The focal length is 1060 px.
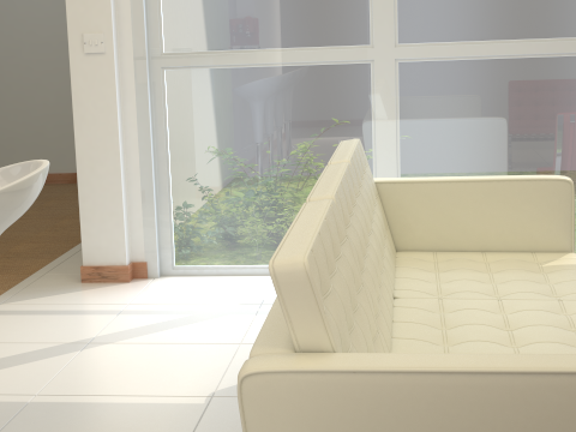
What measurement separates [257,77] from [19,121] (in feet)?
16.5

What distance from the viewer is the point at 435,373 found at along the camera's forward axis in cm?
195

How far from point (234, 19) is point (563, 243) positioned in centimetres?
238

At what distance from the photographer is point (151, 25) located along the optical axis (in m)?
5.88

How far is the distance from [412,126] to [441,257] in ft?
5.42

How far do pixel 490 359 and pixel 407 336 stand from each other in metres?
1.21

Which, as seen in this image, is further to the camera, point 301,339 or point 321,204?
point 321,204

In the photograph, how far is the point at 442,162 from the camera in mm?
5846

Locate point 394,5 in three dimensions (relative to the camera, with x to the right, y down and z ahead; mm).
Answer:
(571, -1135, 5724)

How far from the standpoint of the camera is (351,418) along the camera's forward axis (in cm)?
198

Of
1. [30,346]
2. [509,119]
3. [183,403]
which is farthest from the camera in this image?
[509,119]

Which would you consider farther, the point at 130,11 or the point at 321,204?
the point at 130,11

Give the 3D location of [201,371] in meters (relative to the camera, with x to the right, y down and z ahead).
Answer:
(-0.36, 0.64, 4.36)

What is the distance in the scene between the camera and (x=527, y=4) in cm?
565

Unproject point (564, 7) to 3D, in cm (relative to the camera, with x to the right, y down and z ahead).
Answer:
(146, -110, 564)

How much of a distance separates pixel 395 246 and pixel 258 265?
5.80ft

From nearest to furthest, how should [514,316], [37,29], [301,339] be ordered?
[301,339] → [514,316] → [37,29]

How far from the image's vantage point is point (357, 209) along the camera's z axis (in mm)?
3347

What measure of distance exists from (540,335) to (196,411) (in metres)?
1.35

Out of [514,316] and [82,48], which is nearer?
[514,316]

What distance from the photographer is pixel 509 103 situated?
5.75m

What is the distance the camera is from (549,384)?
75.8 inches

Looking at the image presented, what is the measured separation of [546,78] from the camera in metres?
5.71
